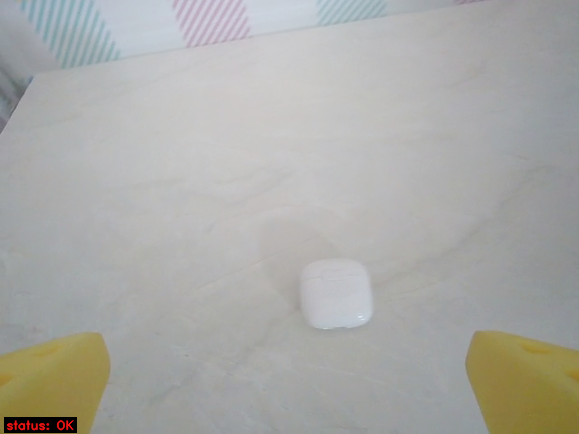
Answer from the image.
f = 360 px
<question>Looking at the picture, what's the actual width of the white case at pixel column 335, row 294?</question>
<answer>That'd be about 4.5 centimeters.</answer>
